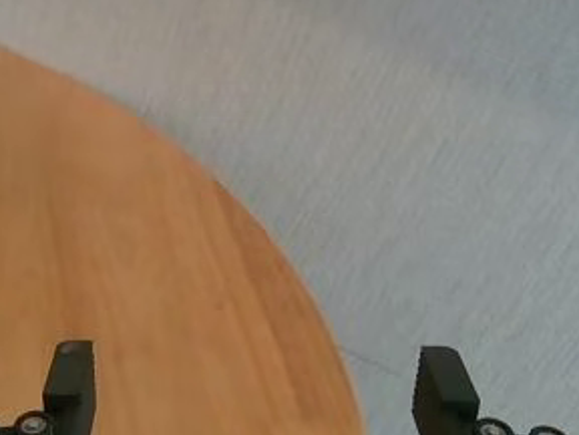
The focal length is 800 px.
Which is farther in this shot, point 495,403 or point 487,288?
point 495,403

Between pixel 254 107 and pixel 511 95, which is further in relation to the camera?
pixel 254 107

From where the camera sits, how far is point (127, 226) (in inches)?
17.41

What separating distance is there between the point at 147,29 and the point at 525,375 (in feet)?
1.217

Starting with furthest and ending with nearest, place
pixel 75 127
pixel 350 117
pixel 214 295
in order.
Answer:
pixel 350 117 → pixel 75 127 → pixel 214 295

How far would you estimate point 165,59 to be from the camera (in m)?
0.548

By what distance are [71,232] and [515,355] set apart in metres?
0.347

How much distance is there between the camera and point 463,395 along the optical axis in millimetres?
154

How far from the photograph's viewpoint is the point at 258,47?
1.749 ft

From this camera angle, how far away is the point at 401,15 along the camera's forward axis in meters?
0.508

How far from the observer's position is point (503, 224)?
0.560 meters

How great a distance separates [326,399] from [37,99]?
0.926 ft

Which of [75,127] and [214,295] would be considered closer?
[214,295]

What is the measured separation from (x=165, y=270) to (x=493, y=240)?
0.822 feet

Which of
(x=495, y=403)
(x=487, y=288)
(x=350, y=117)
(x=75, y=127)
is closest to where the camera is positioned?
(x=75, y=127)

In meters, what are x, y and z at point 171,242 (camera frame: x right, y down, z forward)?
(-0.067, 0.014, 0.446)

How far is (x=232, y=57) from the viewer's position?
539mm

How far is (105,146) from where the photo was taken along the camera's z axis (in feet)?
1.658

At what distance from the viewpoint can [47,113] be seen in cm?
51.0

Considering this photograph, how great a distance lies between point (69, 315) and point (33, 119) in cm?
18.0

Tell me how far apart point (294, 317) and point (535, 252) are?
212 millimetres

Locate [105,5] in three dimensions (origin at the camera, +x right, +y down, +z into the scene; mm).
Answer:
(-129, -149, 538)

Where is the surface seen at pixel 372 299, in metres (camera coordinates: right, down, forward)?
(0.060, 0.059, 0.604)
